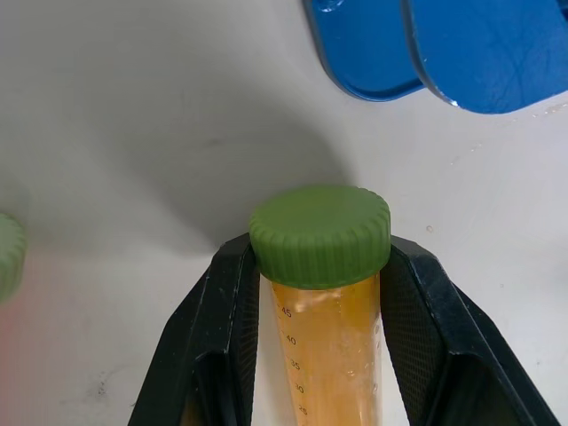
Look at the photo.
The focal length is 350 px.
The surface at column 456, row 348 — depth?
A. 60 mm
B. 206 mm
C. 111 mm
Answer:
A
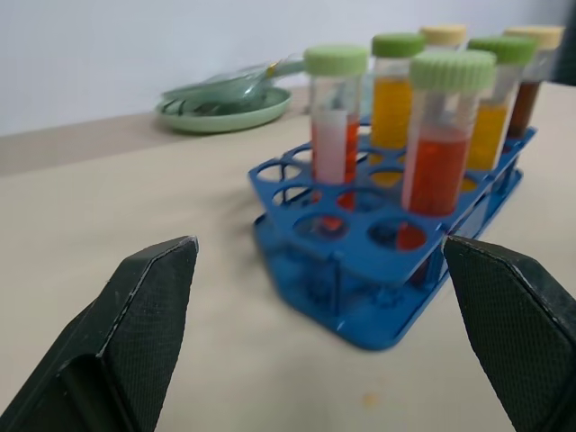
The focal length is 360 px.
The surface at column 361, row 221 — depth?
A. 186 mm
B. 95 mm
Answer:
A
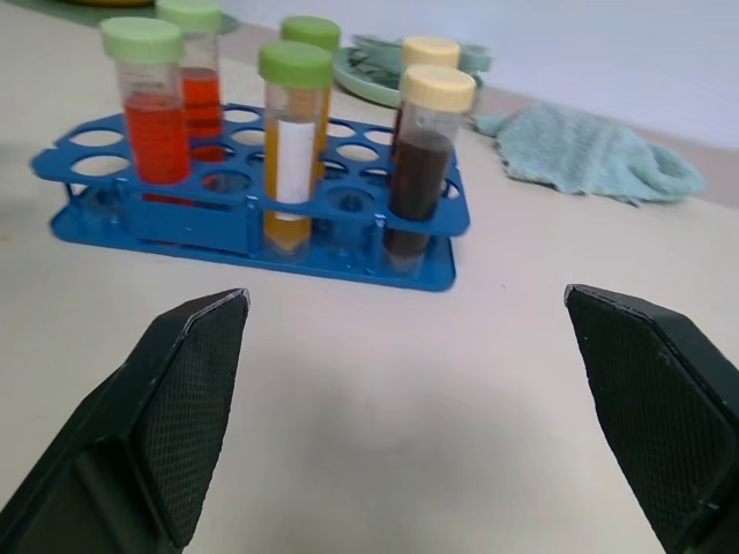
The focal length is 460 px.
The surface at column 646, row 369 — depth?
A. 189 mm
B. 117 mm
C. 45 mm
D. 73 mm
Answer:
D
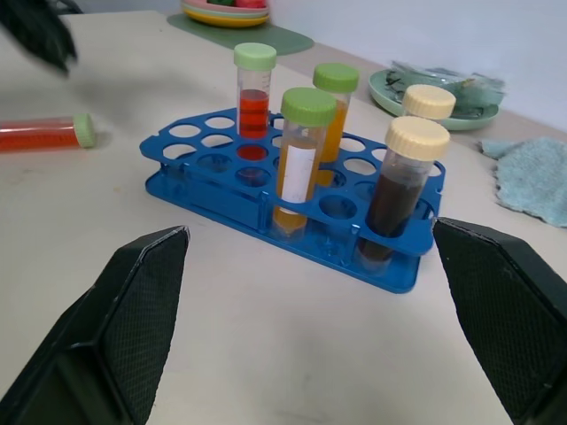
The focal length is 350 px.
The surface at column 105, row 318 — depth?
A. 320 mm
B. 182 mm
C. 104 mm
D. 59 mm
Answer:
D
